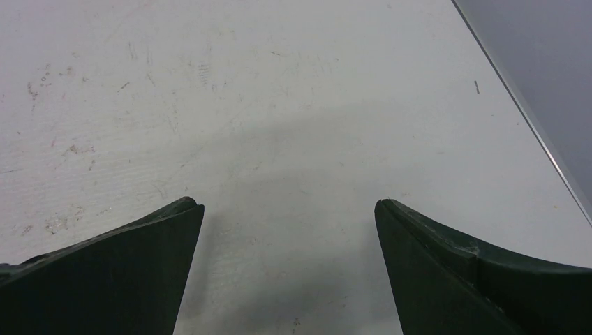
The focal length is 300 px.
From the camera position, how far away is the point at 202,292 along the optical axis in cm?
16.0

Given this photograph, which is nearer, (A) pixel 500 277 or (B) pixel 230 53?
(A) pixel 500 277

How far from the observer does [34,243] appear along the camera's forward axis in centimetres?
15.6

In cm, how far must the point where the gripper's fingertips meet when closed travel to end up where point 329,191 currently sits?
4.9

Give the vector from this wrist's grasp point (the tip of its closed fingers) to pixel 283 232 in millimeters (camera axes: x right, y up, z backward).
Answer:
(-3, -20, -28)

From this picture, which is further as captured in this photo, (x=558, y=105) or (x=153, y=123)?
(x=558, y=105)

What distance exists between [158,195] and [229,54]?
112 mm

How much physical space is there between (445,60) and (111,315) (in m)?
0.275

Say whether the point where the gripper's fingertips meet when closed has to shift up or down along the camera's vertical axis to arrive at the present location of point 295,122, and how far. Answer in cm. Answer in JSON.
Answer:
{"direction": "up", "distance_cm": 4.8}

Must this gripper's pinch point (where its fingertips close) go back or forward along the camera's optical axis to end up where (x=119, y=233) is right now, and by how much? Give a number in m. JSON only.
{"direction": "back", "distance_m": 0.053}

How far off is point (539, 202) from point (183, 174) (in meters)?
0.243

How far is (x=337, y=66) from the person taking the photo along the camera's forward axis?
0.754 ft

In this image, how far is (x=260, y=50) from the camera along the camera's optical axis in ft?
0.736

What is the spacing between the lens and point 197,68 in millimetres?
211

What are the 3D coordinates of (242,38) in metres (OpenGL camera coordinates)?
(-0.038, 0.097, -0.226)

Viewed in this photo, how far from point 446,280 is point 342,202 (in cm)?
10.7

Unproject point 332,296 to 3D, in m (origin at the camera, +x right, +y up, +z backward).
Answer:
(0.022, -0.073, -0.169)

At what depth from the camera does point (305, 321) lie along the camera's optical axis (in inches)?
6.37

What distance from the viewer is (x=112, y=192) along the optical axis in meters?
0.171

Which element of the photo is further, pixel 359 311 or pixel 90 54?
pixel 90 54

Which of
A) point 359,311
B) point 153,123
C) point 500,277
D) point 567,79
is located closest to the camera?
point 500,277

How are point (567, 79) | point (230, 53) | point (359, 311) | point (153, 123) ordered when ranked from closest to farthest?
1. point (359, 311)
2. point (153, 123)
3. point (230, 53)
4. point (567, 79)

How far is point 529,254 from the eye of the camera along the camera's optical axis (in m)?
0.196

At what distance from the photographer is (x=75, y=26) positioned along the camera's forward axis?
0.683ft

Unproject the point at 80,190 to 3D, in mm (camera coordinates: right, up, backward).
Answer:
(-120, -13, -169)

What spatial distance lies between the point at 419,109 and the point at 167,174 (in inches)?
7.15

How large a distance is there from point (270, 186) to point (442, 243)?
11.6cm
